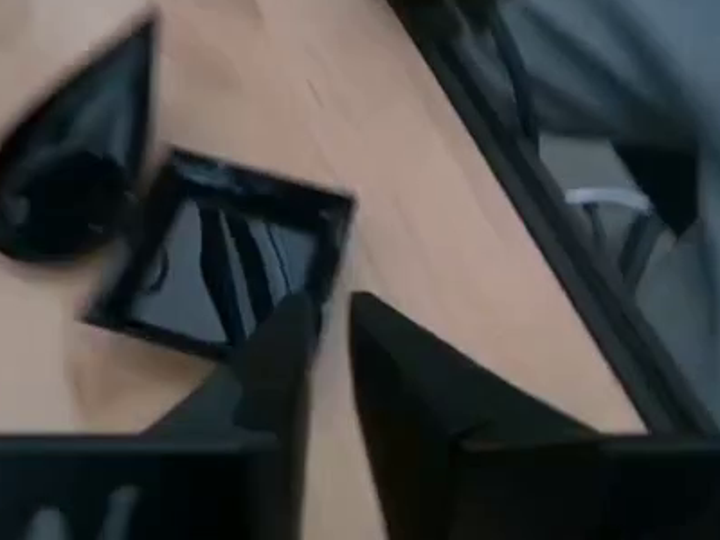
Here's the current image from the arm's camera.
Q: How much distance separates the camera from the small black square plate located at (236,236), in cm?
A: I'd say 18.9 cm.
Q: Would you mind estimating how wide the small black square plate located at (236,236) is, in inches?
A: Roughly 2.6 in.
